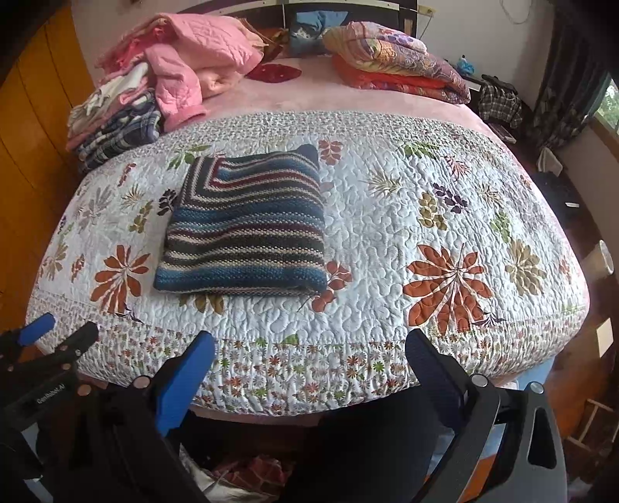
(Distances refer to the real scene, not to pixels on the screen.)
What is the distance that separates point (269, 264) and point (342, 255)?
0.395ft

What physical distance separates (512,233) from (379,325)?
371mm

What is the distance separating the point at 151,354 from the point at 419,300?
40.9 cm

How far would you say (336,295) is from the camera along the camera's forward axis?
1.089 feet

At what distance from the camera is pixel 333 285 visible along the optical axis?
0.340m

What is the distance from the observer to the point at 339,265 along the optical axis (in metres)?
0.354

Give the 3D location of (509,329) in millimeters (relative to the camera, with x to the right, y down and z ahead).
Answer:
(320, 105, 269)

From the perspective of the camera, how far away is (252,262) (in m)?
0.299

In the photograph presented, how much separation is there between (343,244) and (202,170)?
280 millimetres

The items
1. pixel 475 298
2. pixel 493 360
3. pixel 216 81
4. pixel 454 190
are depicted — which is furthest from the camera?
pixel 216 81

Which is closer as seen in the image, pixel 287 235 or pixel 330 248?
pixel 287 235

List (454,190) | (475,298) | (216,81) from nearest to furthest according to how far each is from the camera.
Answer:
(475,298) < (454,190) < (216,81)

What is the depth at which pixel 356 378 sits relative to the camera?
10.33 inches

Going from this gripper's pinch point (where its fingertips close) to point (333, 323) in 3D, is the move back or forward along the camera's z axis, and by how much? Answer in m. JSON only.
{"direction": "forward", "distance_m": 0.180}

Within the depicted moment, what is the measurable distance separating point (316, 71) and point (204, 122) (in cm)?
60.6

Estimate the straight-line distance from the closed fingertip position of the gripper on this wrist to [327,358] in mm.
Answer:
176

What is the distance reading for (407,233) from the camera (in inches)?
14.55

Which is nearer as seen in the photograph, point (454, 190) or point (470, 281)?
point (470, 281)

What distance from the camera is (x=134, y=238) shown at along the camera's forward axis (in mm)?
395

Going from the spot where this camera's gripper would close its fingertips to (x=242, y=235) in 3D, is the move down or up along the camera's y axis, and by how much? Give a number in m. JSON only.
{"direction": "up", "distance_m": 0.074}

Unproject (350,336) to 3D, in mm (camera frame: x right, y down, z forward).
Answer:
(53, 95, 296)

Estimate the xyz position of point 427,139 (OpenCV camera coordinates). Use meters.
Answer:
(0.318, -0.336, 0.520)

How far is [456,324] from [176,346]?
40.8 centimetres

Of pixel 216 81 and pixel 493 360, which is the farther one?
pixel 216 81

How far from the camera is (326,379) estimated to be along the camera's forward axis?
0.267 metres

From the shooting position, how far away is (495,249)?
0.346 meters

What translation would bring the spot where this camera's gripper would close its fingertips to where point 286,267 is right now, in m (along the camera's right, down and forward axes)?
(-0.031, -0.031, 0.168)
